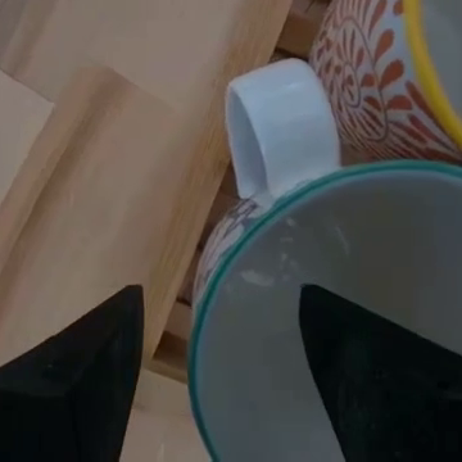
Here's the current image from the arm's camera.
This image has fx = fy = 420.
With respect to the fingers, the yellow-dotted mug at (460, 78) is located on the right.
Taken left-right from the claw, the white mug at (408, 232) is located 1.5 in right.
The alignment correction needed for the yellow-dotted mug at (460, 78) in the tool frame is 4.3 in right and 2.3 in up.
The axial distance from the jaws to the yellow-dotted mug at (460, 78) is 4.0 in.
